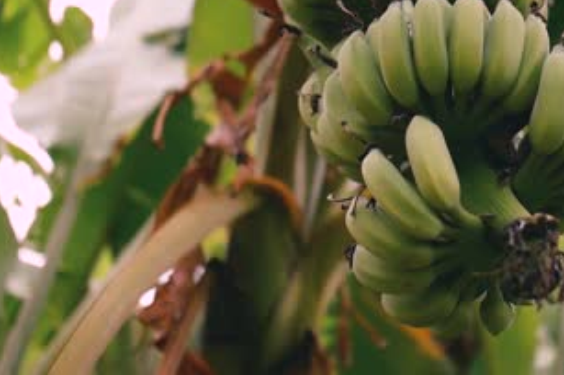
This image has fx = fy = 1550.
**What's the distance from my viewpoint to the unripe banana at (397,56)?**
roughly 1.49 m

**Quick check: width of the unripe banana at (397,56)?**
roughly 0.03 m

